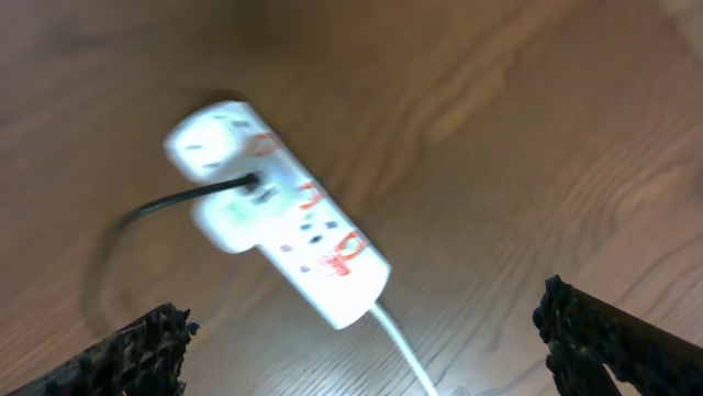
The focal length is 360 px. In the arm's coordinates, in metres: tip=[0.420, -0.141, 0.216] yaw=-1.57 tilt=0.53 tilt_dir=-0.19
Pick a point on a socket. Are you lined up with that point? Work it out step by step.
Socket: pixel (283, 218)
Spot straight below the gripper: (323, 262)
Gap right in the image ≈ -0.031 m
Gap up in the image ≈ 0.034 m
Image right, in the arm's axes = (cos(yaw), sin(yaw)) = (cos(-1.57), sin(-1.57)) = (0.001, -1.000)
Image up, in the arm's axes = (-sin(yaw), cos(yaw)) = (1.000, 0.001)
Move = gap right × image right + gap up × image up = -0.031 × (0.001, -1.000) + 0.034 × (1.000, 0.001) = (0.034, 0.031) m
New position = tip + move = (0.420, -0.141) + (0.034, 0.031) = (0.454, -0.110) m
Length of the move = √(0.034² + 0.031²) = 0.046 m
Lined up (within 0.02 m)? 0.046 ≥ 0.02, so no
